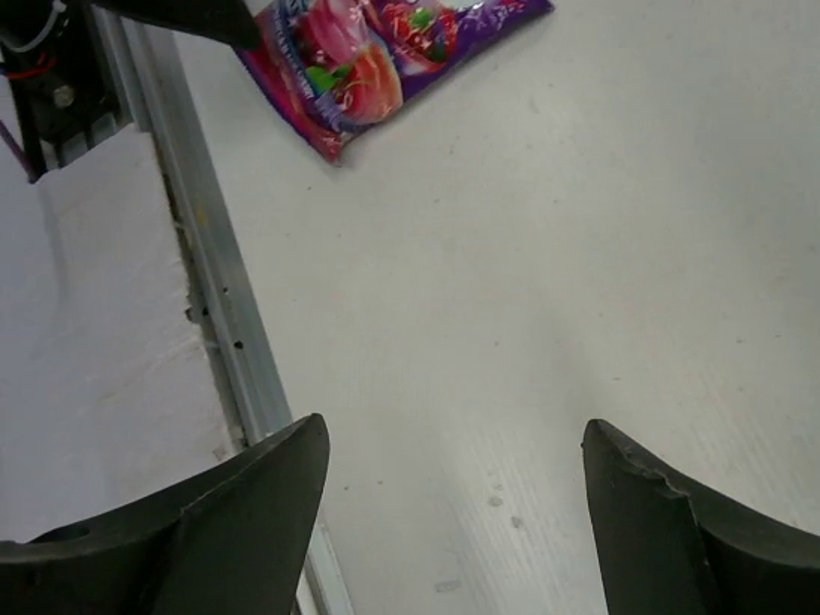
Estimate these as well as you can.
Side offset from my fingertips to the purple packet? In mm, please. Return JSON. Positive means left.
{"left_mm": 82}
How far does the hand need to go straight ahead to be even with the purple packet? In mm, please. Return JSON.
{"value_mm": 285}
